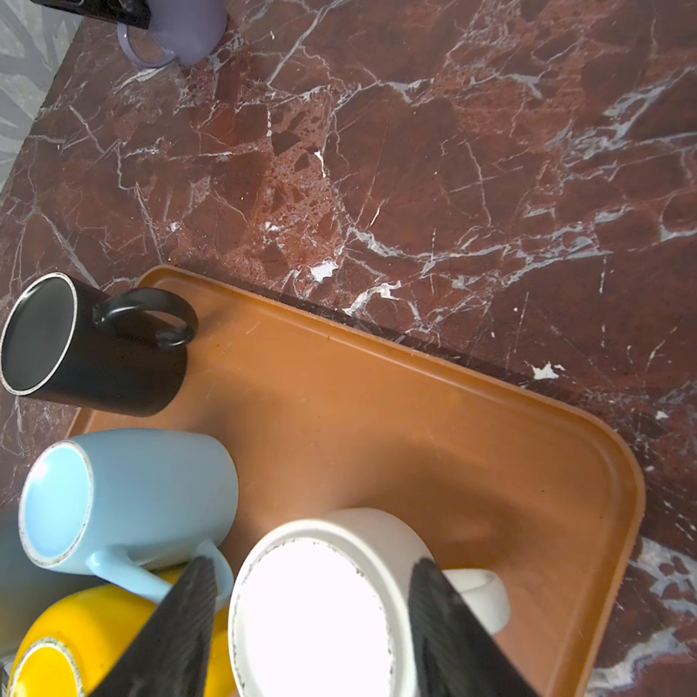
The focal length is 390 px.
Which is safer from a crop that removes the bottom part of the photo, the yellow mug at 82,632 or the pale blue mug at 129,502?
the pale blue mug

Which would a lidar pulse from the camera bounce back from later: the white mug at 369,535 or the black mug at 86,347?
the black mug

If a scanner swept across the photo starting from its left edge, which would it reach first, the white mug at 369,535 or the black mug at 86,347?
the black mug

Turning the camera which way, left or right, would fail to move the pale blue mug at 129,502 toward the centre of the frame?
right

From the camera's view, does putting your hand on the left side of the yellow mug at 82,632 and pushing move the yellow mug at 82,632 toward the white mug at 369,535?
yes

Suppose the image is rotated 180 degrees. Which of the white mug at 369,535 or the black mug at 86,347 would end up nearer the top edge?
the white mug

